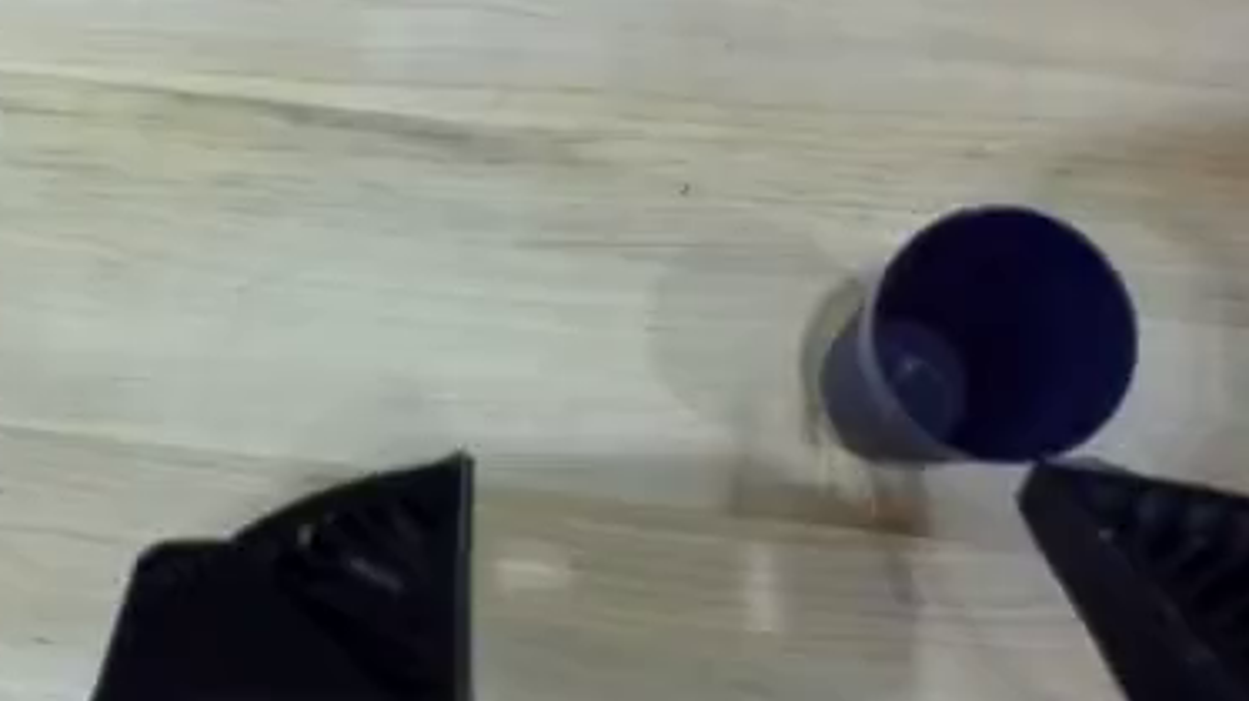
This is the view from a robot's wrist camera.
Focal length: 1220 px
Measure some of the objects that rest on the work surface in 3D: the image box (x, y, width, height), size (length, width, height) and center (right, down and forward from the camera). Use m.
1. dark blue plastic cup: [818, 207, 321, 257]; [0.079, 0.073, 0.100]; [0.104, 0.008, 0.415] m

